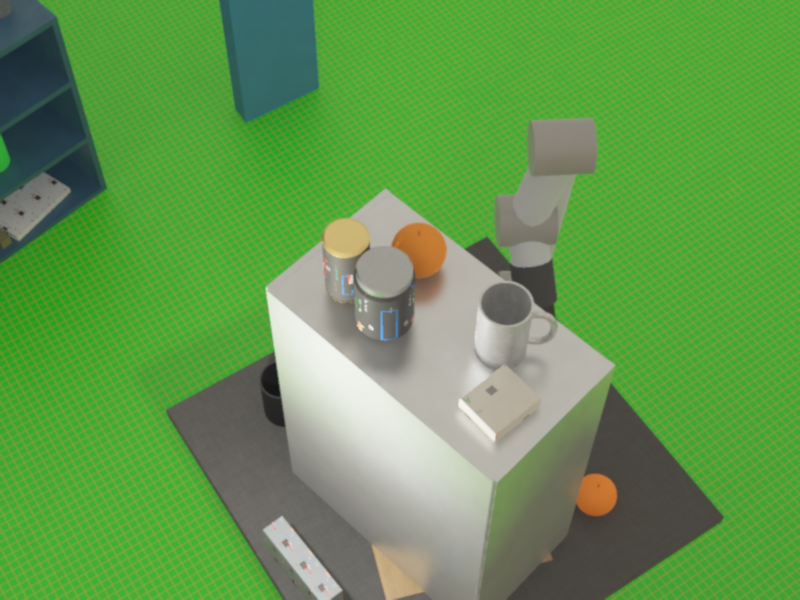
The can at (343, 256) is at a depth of 1.8m.
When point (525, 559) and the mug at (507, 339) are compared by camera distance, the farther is point (525, 559).
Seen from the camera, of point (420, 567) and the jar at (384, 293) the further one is point (420, 567).
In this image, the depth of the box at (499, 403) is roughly 1.8m.
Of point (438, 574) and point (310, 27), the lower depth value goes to point (438, 574).
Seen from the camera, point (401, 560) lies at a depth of 2.3m.
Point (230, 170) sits 3.9m from the camera.
